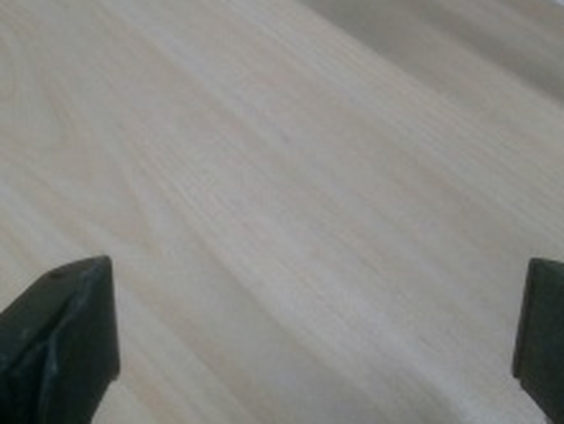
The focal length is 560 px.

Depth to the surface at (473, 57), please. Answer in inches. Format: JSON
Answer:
{"estimate_in": 7.1}
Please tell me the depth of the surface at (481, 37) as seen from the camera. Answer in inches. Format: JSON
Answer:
{"estimate_in": 7.3}
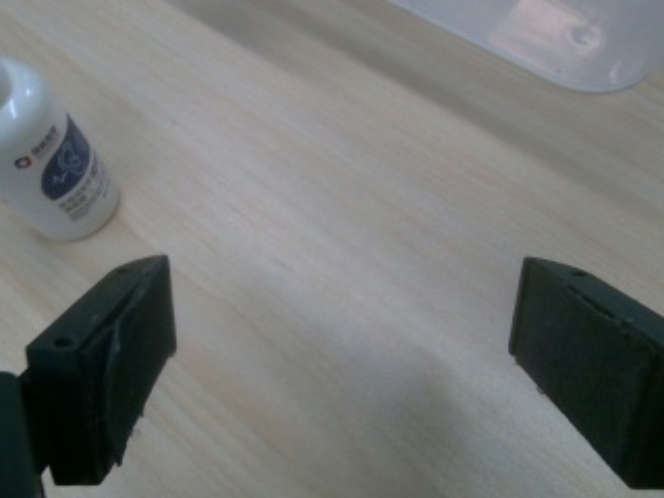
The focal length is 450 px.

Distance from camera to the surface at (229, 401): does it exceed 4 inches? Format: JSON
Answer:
{"estimate": true}
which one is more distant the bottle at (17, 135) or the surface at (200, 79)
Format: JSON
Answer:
{"estimate": "surface at (200, 79)"}
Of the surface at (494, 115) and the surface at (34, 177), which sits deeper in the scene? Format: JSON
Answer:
{"estimate": "surface at (494, 115)"}
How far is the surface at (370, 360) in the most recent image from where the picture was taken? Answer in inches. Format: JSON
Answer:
{"estimate_in": 5.3}
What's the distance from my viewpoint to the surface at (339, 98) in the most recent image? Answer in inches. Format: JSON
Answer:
{"estimate_in": 6.8}
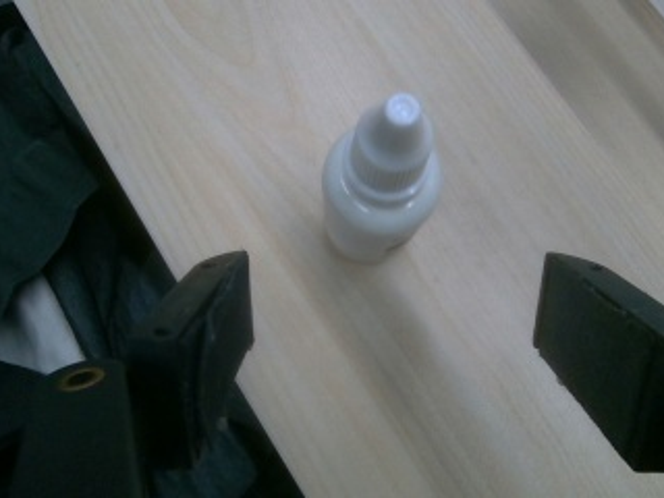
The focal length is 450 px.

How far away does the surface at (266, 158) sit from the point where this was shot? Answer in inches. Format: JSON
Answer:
{"estimate_in": 6.5}
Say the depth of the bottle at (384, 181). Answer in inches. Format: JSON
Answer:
{"estimate_in": 3.8}
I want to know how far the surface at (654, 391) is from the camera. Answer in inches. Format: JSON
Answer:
{"estimate_in": 2.6}
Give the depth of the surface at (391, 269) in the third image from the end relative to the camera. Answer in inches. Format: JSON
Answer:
{"estimate_in": 5.6}
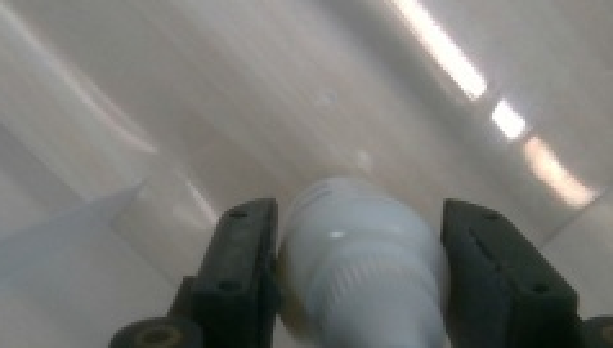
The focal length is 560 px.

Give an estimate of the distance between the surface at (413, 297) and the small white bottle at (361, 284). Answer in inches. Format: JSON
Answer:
{"estimate_in": 0.3}
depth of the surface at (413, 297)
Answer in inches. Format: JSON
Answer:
{"estimate_in": 3.0}
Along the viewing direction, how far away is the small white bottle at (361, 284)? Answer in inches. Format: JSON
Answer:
{"estimate_in": 3.0}
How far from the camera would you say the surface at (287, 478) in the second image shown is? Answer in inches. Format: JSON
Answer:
{"estimate_in": 4.7}
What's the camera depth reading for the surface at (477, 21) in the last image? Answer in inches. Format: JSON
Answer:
{"estimate_in": 6.1}
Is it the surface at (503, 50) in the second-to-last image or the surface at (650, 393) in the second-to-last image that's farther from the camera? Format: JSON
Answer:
{"estimate": "surface at (503, 50) in the second-to-last image"}
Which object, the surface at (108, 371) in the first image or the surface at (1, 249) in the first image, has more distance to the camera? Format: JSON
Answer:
{"estimate": "surface at (1, 249) in the first image"}
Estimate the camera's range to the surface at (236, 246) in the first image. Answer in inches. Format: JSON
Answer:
{"estimate_in": 5.8}
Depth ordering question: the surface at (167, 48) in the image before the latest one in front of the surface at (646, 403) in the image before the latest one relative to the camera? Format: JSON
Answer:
{"estimate": false}
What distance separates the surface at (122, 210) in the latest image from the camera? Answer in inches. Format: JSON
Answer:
{"estimate_in": 6.4}
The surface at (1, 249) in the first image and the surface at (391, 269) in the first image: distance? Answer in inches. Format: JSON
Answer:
{"estimate_in": 4.2}
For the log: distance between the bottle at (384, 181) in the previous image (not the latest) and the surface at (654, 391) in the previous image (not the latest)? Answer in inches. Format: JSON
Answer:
{"estimate_in": 2.4}
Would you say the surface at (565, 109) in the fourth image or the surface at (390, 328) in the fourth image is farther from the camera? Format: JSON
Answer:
{"estimate": "surface at (565, 109) in the fourth image"}
